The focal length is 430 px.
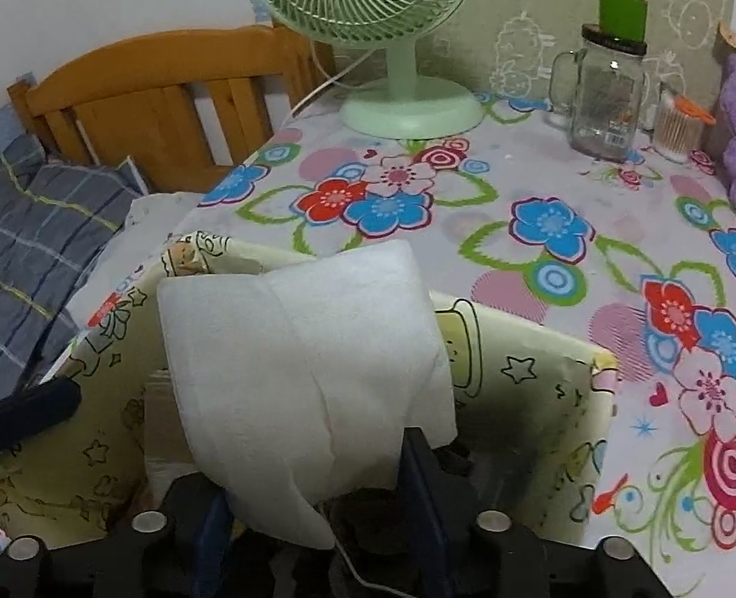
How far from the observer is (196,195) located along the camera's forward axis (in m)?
0.565

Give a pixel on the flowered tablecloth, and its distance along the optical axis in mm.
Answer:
[672,272], 291 mm

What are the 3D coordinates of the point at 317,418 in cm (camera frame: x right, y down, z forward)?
(-1.1, 2.7, 9.5)

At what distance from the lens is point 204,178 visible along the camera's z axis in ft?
2.702

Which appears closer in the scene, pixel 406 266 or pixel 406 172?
pixel 406 266

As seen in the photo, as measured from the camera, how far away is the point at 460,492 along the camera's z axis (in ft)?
0.285

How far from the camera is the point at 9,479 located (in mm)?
115

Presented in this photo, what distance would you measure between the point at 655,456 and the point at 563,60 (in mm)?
459

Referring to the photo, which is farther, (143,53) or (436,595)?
(143,53)

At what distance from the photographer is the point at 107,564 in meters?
0.054

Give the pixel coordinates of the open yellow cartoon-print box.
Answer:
(532, 356)

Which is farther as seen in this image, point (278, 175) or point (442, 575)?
point (278, 175)

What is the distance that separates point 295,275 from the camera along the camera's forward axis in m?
0.123

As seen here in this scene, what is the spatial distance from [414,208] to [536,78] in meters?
0.328

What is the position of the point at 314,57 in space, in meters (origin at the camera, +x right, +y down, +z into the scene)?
(-0.067, -0.349, 0.547)

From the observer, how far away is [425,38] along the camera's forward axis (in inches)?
20.50

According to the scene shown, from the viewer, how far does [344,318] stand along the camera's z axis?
115 millimetres

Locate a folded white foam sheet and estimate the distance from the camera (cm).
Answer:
(302, 370), 10.2 cm

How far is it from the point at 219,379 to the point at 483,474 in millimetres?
139

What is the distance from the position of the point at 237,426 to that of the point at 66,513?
0.130 meters
